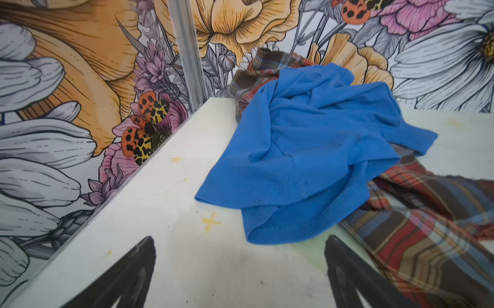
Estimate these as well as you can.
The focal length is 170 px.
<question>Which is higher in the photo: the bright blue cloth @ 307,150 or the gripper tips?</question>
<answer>The bright blue cloth @ 307,150.</answer>
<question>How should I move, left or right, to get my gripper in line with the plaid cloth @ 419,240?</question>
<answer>Right!</answer>
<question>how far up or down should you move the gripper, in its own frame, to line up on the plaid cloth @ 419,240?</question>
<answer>0.045 m down.</answer>
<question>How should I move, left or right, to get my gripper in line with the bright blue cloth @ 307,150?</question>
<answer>Right!</answer>
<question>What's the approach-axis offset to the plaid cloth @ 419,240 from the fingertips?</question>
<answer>0.037 m forward.</answer>
